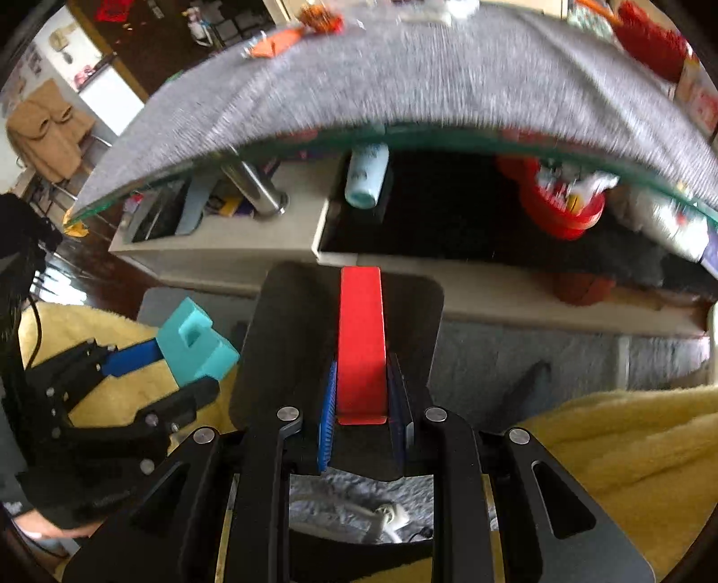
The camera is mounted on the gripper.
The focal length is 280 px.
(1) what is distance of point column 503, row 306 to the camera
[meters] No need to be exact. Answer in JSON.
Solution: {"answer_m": 0.39}
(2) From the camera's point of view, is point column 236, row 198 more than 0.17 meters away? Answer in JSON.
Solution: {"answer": true}
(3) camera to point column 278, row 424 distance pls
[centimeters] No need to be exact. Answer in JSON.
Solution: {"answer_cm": 7}
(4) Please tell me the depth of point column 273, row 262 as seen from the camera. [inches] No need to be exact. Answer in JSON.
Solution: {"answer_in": 14}
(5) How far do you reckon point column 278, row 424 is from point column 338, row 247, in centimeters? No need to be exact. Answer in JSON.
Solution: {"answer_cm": 26}
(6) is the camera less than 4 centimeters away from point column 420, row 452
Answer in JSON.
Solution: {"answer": false}
